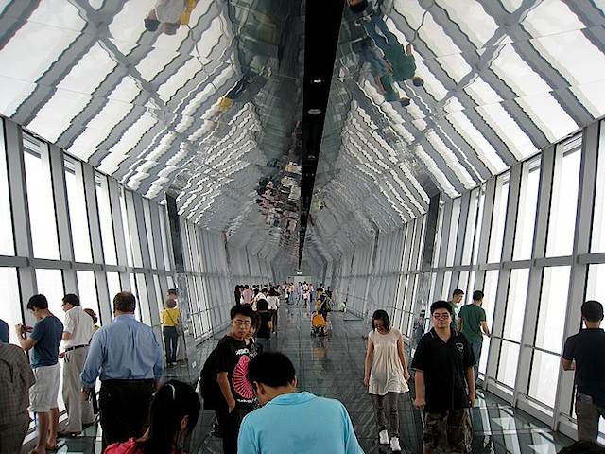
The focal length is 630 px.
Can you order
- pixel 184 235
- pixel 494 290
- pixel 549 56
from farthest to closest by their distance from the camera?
1. pixel 184 235
2. pixel 494 290
3. pixel 549 56

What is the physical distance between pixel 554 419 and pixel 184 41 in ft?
22.3

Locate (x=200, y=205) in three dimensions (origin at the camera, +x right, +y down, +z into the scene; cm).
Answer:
(-337, -70, 2084)

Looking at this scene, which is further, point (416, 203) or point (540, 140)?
point (416, 203)

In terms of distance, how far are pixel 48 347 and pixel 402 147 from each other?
6.79 metres

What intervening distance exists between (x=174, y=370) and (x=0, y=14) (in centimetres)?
1026

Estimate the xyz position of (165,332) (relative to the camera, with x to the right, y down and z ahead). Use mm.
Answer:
(-3122, 2409, 14375)

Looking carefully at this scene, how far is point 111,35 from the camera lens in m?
5.51

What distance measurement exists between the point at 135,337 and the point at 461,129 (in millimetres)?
6330

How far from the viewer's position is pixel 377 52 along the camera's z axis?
5.89m

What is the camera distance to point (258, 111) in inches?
334

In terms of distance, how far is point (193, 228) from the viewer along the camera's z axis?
2691cm

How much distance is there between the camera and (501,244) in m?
13.9

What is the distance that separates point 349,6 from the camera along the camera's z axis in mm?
4652

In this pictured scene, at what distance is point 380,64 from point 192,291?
19.6m

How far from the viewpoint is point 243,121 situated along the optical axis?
922cm

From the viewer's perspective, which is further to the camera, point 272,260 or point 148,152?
point 272,260

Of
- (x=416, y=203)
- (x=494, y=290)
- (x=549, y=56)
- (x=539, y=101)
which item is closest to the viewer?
(x=549, y=56)

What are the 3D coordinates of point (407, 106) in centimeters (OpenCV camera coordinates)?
(138, -158, 826)

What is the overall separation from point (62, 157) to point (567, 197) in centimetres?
905

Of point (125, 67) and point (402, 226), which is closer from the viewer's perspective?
point (125, 67)

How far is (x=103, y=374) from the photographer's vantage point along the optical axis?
5492 millimetres

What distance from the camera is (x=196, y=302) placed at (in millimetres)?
25297
